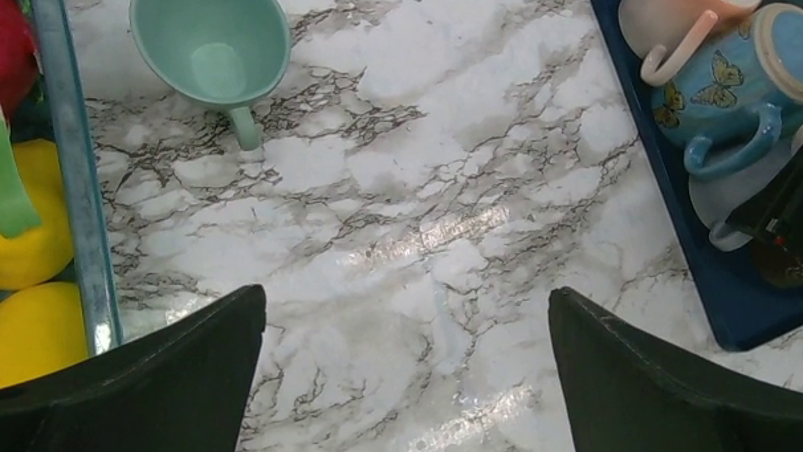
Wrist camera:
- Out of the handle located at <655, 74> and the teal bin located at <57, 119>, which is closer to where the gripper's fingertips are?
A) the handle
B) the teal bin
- B
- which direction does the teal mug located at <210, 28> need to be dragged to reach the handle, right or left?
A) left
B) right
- B
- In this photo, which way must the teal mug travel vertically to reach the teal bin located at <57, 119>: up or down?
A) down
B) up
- A
